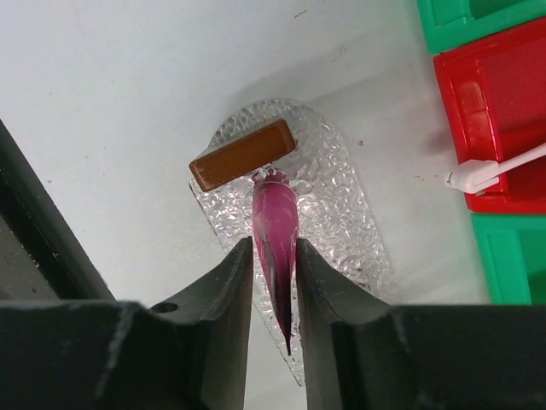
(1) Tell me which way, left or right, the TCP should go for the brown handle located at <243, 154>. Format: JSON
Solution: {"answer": "left"}
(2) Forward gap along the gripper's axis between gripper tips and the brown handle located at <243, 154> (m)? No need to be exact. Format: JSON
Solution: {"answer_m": 0.06}
